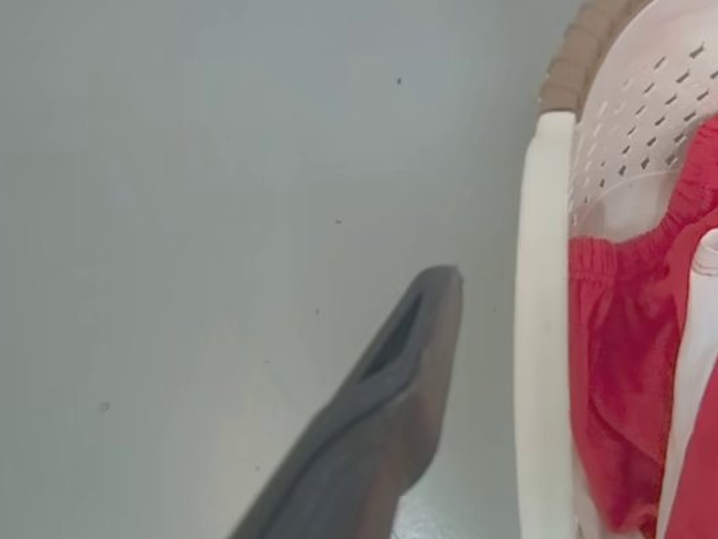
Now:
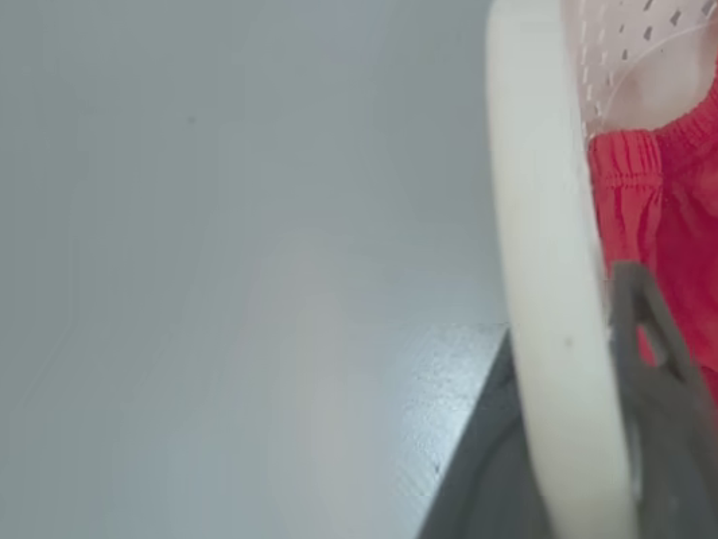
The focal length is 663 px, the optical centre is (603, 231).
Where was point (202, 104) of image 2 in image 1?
[271, 160]
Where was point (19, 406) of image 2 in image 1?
[56, 370]
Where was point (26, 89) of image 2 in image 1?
[135, 122]
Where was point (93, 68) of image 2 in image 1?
[193, 116]
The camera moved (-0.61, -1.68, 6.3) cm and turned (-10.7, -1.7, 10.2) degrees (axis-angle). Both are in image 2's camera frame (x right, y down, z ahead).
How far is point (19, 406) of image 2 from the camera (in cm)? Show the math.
Match in image 1: (56, 370)
Lens distortion: too large to triangulate
Estimated depth ≈ 23.2 cm
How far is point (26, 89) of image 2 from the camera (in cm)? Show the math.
Match in image 1: (135, 122)
Lens distortion: too large to triangulate
Estimated depth ≈ 24.5 cm
